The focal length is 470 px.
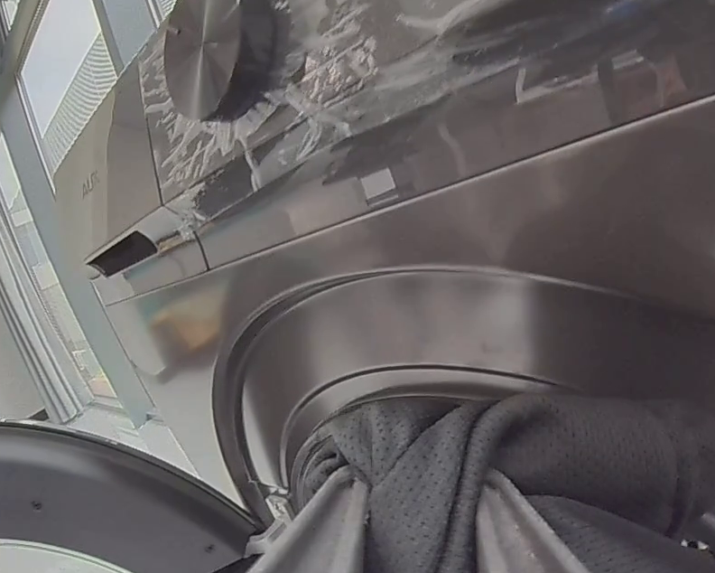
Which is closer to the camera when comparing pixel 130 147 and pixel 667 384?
pixel 667 384

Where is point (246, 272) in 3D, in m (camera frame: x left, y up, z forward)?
(0.053, 0.006, 0.223)

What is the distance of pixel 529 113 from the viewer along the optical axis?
0.113 m

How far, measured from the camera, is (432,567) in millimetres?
72

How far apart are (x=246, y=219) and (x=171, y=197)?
0.050 metres

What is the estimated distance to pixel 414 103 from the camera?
0.423 feet

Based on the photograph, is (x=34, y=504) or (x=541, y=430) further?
(x=34, y=504)

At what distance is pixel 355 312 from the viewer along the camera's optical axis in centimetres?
19.8

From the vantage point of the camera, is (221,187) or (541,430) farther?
(221,187)

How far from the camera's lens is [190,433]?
15.21 inches

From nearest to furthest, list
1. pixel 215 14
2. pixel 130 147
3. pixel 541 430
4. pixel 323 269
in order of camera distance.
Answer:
pixel 541 430
pixel 215 14
pixel 323 269
pixel 130 147

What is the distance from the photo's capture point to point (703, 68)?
0.272 feet

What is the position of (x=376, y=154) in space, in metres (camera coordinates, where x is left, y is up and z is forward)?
(-0.006, 0.042, 0.147)

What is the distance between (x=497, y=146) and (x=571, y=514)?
0.093 meters

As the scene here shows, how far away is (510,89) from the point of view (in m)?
0.112

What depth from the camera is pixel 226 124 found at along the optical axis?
0.179 m

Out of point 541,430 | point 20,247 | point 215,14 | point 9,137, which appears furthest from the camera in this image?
point 20,247

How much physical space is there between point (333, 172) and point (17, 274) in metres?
3.765

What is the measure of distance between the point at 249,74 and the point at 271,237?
0.069 m

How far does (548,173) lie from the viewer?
0.390 ft

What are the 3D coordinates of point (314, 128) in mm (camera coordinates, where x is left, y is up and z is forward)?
(15, 53, 154)

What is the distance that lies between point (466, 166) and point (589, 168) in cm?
3.6

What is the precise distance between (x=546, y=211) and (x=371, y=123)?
6.0cm
